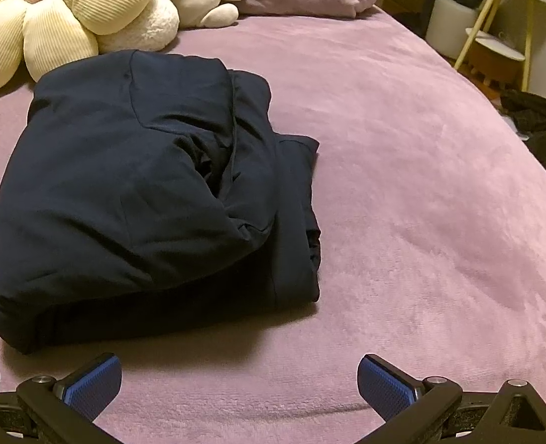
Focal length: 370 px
The 3D distance between point column 460, row 167 and point column 437, row 94 comes to 204 mm.
Of point column 232, row 300 and point column 460, row 167, the shallower in depth is point column 232, row 300.
Looking through the camera, point column 263, row 151 is about 297 mm away.
In the depth comparison of point column 335, row 71 and point column 427, row 164, the closer one is point column 427, row 164.
By my estimate, point column 329, row 194 is 372 mm from the camera.
Point column 437, row 94 is at a depth of 558 mm.
